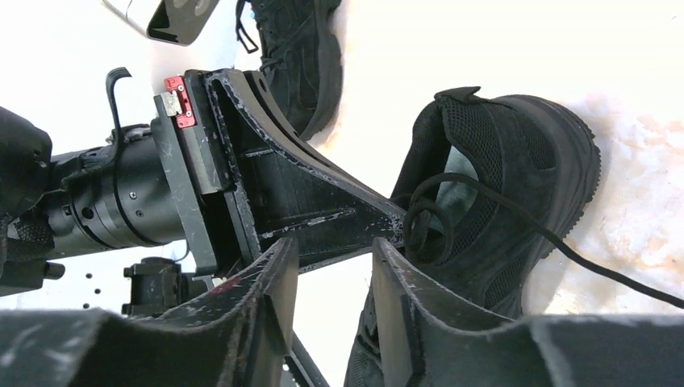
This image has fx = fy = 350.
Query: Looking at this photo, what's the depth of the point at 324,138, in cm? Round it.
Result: 43 cm
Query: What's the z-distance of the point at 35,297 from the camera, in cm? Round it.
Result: 39 cm
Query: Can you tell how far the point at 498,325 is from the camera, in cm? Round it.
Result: 6 cm
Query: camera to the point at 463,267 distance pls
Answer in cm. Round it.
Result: 19 cm
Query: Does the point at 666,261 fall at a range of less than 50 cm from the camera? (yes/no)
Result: yes
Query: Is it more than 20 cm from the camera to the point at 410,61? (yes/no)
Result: yes
